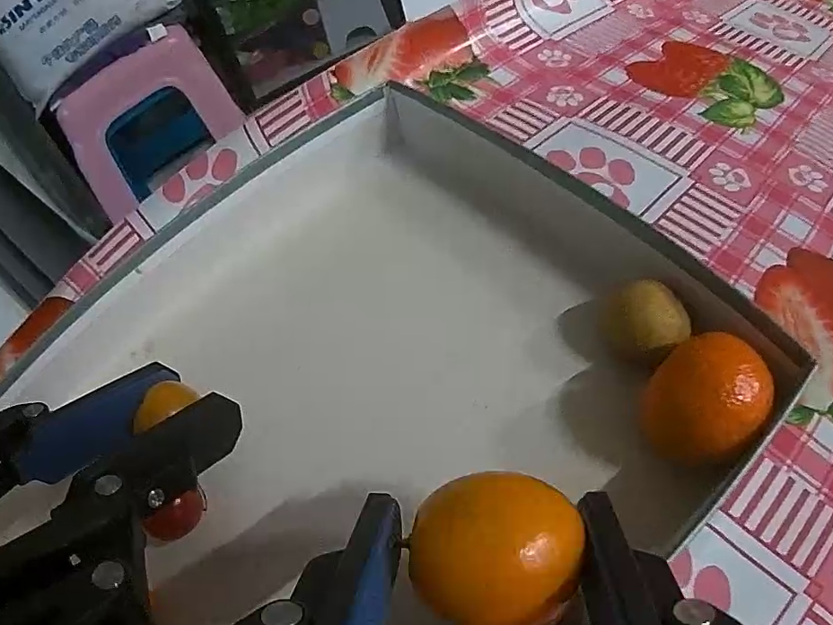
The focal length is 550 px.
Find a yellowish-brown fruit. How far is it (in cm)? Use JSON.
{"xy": [644, 319], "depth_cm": 16.2}
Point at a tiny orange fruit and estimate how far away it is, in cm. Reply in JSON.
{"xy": [162, 400], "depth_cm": 13.7}
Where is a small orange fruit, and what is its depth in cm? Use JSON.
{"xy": [710, 395], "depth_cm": 13.4}
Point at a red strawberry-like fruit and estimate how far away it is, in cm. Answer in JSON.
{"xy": [689, 67], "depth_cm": 27.0}
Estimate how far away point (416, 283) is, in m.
0.205
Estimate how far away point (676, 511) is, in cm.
15.2
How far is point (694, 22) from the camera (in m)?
0.299
